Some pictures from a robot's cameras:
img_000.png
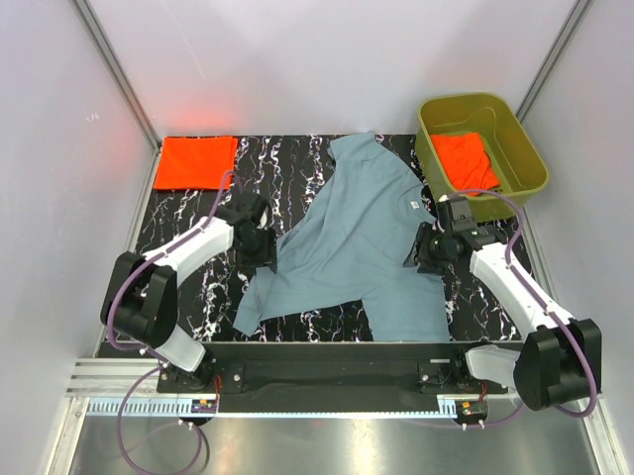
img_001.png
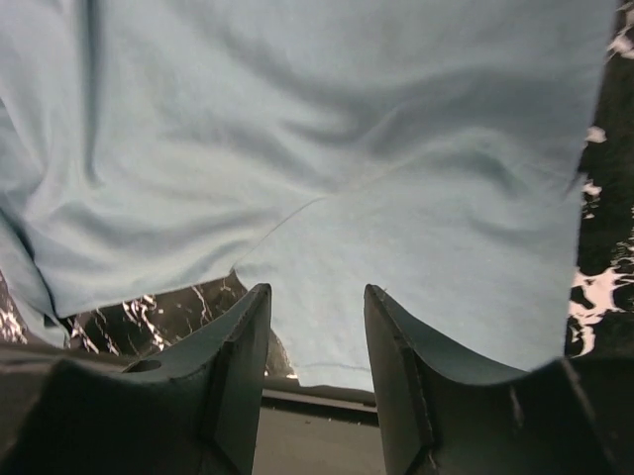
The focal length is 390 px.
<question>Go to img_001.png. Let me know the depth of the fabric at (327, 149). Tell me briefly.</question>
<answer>Close to 0.225m.</answer>
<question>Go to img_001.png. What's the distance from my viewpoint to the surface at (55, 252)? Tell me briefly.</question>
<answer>Around 0.377m.</answer>
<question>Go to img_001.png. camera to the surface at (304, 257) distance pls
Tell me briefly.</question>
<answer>Around 0.268m.</answer>
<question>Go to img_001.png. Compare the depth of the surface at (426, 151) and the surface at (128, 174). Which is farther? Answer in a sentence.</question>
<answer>The surface at (128, 174) is further away.</answer>
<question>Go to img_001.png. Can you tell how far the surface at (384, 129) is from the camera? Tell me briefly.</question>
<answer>Maybe 0.208m.</answer>
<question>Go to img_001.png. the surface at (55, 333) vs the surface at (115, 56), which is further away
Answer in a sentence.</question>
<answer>I think the surface at (55, 333).</answer>
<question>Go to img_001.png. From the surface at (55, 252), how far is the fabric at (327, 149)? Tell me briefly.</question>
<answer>About 0.311m apart.</answer>
